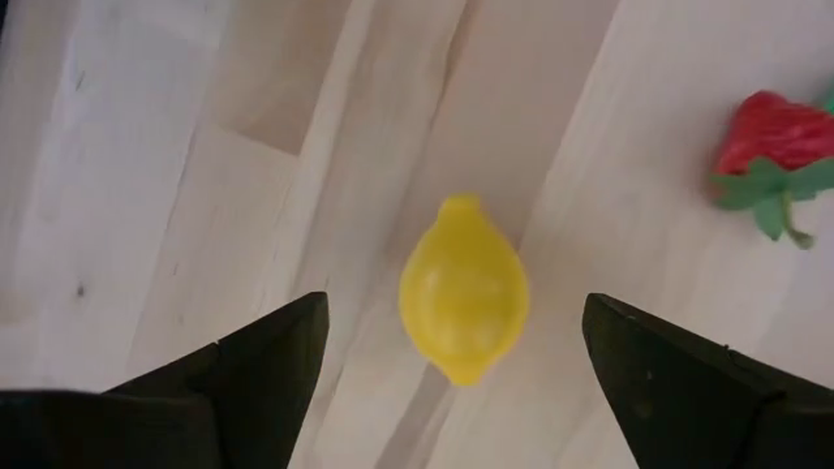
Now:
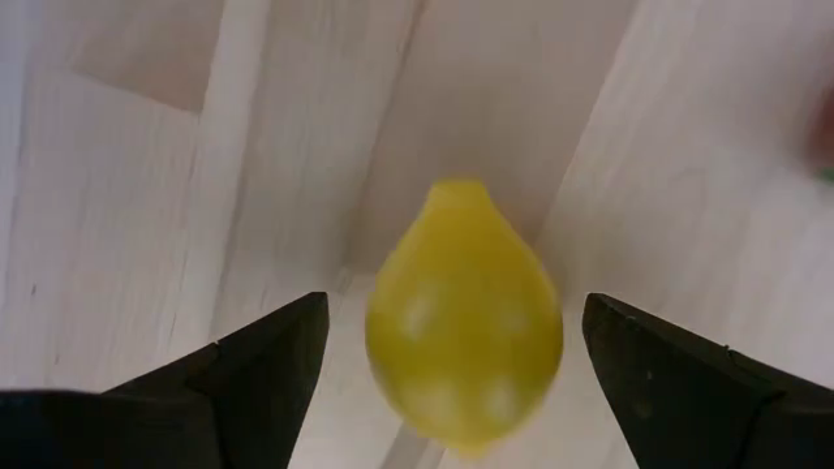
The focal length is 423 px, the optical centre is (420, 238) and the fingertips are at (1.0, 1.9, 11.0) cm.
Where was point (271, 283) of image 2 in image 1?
[334, 270]
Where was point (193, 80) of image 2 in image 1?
[296, 135]
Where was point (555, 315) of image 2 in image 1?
[525, 284]
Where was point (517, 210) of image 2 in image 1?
[506, 222]
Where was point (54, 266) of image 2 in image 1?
[188, 255]
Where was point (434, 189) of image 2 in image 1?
[447, 200]
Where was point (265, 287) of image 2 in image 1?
[329, 273]
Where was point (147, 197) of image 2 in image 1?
[256, 212]
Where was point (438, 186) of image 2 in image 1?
[450, 198]
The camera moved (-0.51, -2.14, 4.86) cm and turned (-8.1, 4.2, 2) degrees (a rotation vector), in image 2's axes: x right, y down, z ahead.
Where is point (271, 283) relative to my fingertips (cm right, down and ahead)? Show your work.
Match in image 1: (334, 270)
Lens distortion: small
Without the rotation = (334, 270) rotated by (8.1, -4.2, -2) degrees = (301, 214)
Shift in y = 214 - 283 = -69 px
Pixels from centre = 214 - 238 = -24 px
Depth = (focal length * move down - pixels from centre * move ahead) / shift = (423 * (-2.14) - (-24) * 4.86) / (-69) = (-905.22 - (-116.64)) / (-69) = -788.58 / (-69) = 11.4 cm
Right of the camera = (x - centre x) * depth / focal length = (271 - 420) * 11.4 / 423 = -4.0 cm
Down from the camera = (y - centre y) * depth / focal length = (283 - 238) * 11.4 / 423 = 1.2 cm
From the fingertips = (right, down, depth) - fingertips = (-4.0, 1.2, 11.4) - (1.0, 1.9, 11.0) = (-5.0, -0.7, 0.4) cm
Is that point where the fingertips would close? no
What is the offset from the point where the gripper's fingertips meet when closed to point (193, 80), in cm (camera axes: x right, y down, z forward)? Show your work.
Match in image 1: (296, 135)
Lens distortion: small
Without the rotation = (296, 135) rotated by (8.1, -4.2, -2) degrees = (250, 71)
Shift in x = 250 - 193 = 57 px
Pixels from centre = 250 - 420 = -170 px
Depth = (focal length * move right - pixels from centre * move ahead) / shift = (423 * (-0.51) - (-170) * 4.86) / 57 = (-215.73 - (-826.2)) / 57 = 610.47 / 57 = 10.7 cm
Right of the camera = (x - centre x) * depth / focal length = (193 - 420) * 10.7 / 423 = -5.7 cm
Down from the camera = (y - centre y) * depth / focal length = (80 - 238) * 10.7 / 423 = -4.0 cm
From the fingertips = (right, down, depth) - fingertips = (-5.7, -4.0, 10.7) - (1.0, 1.9, 11.0) = (-6.7, -5.9, -0.3) cm
Is that point where the fingertips would close? no
